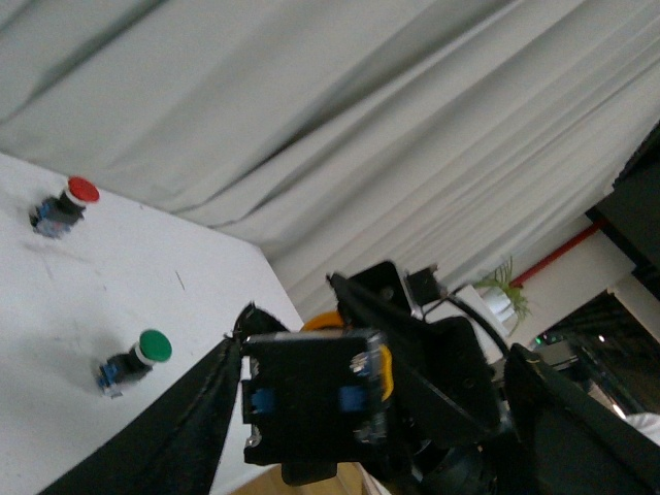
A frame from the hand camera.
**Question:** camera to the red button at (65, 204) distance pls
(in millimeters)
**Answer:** Approximately 467 millimeters

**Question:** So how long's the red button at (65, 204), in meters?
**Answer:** Approximately 0.084 meters

